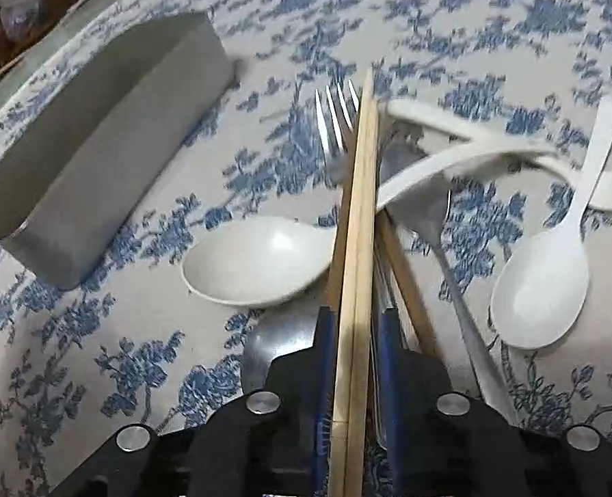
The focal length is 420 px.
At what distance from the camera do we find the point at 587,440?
0.197ft

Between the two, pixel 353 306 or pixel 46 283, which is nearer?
pixel 353 306

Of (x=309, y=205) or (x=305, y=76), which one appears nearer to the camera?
(x=309, y=205)

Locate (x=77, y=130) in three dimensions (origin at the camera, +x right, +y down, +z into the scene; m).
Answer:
(-0.194, -0.093, 0.306)

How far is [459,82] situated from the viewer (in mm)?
215

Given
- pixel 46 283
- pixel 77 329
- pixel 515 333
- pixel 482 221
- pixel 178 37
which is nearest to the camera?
pixel 515 333

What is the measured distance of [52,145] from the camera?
0.949 ft

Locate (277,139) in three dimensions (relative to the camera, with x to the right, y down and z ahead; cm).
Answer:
(-1.7, -6.2, 23.6)

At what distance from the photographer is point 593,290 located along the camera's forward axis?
0.132 m

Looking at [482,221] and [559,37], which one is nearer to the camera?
[482,221]

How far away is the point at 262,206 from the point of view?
0.690 ft

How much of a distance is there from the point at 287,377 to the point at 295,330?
71 mm

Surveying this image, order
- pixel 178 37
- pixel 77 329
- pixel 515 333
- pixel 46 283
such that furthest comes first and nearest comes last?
pixel 178 37 → pixel 46 283 → pixel 77 329 → pixel 515 333

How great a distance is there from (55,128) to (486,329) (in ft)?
1.085

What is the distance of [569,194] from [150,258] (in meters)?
0.210

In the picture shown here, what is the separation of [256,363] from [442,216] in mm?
98

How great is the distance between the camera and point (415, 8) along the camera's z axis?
0.278m

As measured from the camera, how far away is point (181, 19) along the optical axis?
0.279 meters

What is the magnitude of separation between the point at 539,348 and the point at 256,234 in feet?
0.416

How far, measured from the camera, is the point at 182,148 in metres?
0.264

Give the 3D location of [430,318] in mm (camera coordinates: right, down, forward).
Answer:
(46, 27, 151)

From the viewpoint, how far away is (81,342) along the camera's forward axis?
202mm

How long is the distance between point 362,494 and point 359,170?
125mm
